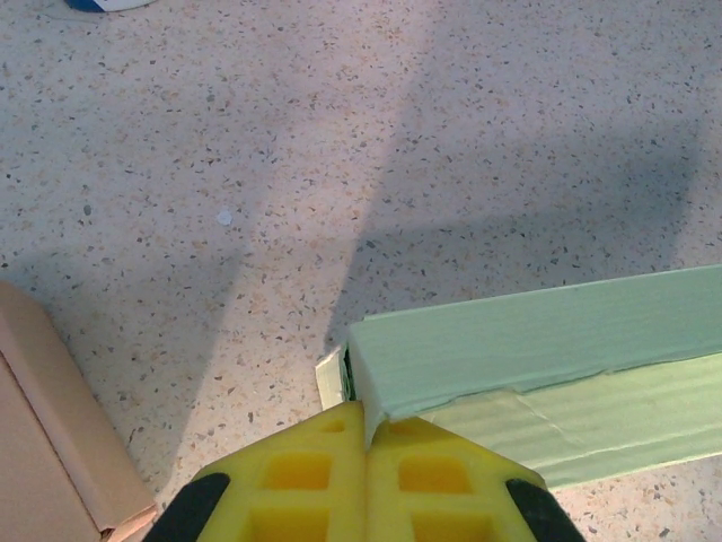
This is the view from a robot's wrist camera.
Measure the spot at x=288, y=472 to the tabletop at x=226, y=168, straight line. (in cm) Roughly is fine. 18 centimetres.
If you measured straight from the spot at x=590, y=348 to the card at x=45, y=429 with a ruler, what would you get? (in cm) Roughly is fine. 16 centimetres.
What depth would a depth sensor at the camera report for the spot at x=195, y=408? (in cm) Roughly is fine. 19 centimetres.
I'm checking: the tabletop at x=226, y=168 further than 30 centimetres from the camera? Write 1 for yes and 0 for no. 0
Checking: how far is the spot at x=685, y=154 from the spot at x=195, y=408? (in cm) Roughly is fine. 31 centimetres.
